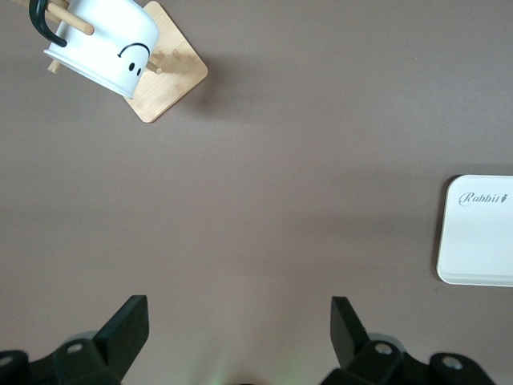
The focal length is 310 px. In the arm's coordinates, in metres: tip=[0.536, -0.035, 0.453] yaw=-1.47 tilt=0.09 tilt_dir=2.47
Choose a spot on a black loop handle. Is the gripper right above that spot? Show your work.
Black loop handle: pixel (38, 14)
Spot straight below the gripper: (269, 191)
Error right in the image ≈ -0.194 m
Error up in the image ≈ 0.209 m
Image right, in the arm's axes = (cos(yaw), sin(yaw)) = (cos(-1.47), sin(-1.47)) = (0.101, -0.995)
Image up, in the arm's axes = (-sin(yaw), cos(yaw)) = (0.995, 0.101)
Move = error right × image right + error up × image up = -0.194 × (0.101, -0.995) + 0.209 × (0.995, 0.101) = (0.188, 0.214) m
New position = tip + move = (0.536, -0.035) + (0.188, 0.214) = (0.724, 0.179) m
Length of the move = √(0.188² + 0.214²) = 0.285 m
Lined up (within 0.02 m)? 0.285 ≥ 0.02, so no
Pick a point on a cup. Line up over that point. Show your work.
Cup: pixel (111, 56)
Spot straight below the gripper: (269, 191)
Error right in the image ≈ -0.149 m
Error up in the image ≈ 0.182 m
Image right, in the arm's axes = (cos(yaw), sin(yaw)) = (cos(-1.47), sin(-1.47)) = (0.101, -0.995)
Image up, in the arm's axes = (-sin(yaw), cos(yaw)) = (0.995, 0.101)
Move = error right × image right + error up × image up = -0.149 × (0.101, -0.995) + 0.182 × (0.995, 0.101) = (0.166, 0.167) m
New position = tip + move = (0.536, -0.035) + (0.166, 0.167) = (0.702, 0.132) m
Length of the move = √(0.166² + 0.167²) = 0.235 m
Lined up before the move (within 0.02 m)? 0.235 ≥ 0.02, so no
